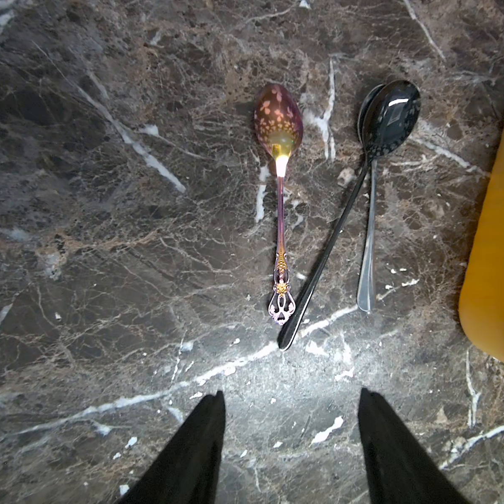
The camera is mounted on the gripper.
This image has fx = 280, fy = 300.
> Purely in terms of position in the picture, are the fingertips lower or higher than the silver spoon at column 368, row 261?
In the picture, the fingertips appear lower than the silver spoon at column 368, row 261.
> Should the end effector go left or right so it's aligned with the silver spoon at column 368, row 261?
From what I can see, right.
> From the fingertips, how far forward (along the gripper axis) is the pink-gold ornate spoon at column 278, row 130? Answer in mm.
143 mm forward.
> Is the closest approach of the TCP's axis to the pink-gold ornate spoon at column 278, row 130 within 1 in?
No.
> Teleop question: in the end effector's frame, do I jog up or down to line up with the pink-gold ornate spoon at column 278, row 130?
Move up.
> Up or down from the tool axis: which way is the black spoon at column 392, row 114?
To aim directly at the black spoon at column 392, row 114, the end effector must shift, in its own frame, up.
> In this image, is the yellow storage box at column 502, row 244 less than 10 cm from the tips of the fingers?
No.
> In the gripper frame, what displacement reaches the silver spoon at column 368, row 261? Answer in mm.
It's 68 mm to the right, 29 mm down and 140 mm forward in the gripper's frame.
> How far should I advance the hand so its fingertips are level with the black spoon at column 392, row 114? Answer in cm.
The black spoon at column 392, row 114 is 16.1 cm ahead.
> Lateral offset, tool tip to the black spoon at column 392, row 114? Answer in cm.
That's 7.7 cm to the right.
